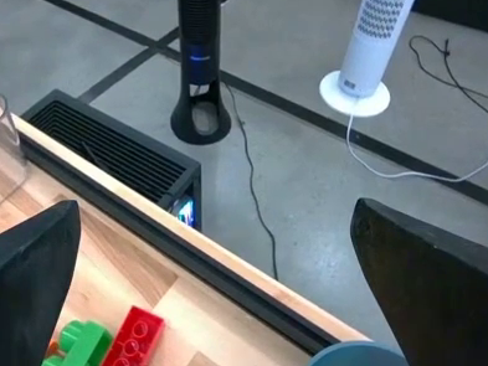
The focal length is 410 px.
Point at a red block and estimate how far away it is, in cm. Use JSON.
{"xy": [132, 349], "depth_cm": 33.8}
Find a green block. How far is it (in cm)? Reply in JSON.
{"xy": [85, 339], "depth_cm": 33.2}
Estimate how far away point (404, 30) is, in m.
2.079
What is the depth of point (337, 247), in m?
1.317
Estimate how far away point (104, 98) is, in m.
1.807
